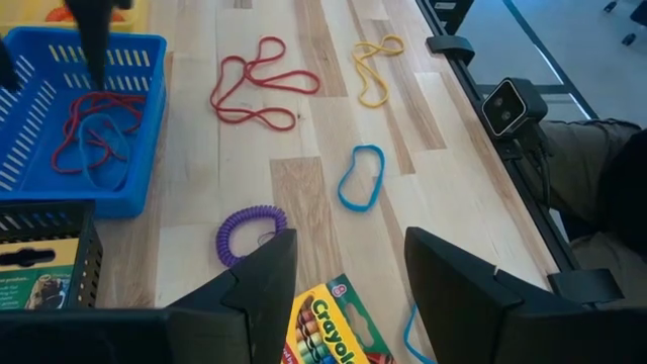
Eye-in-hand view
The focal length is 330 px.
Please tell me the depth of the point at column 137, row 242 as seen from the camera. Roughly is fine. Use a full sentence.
Seen from the camera, the point at column 137, row 242 lies at a depth of 24 centimeters.
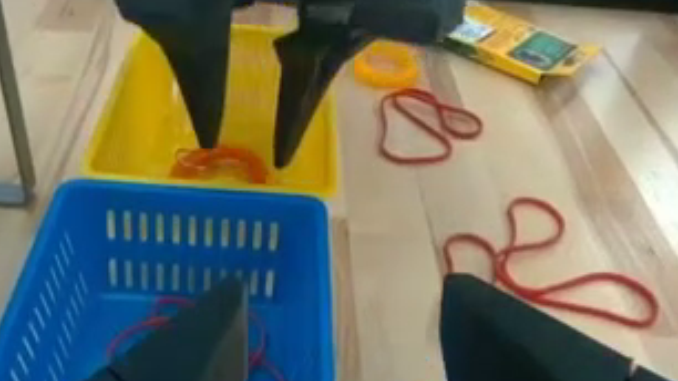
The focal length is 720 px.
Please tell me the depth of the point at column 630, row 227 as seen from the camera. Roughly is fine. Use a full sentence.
Seen from the camera, the point at column 630, row 227 lies at a depth of 41 centimeters.
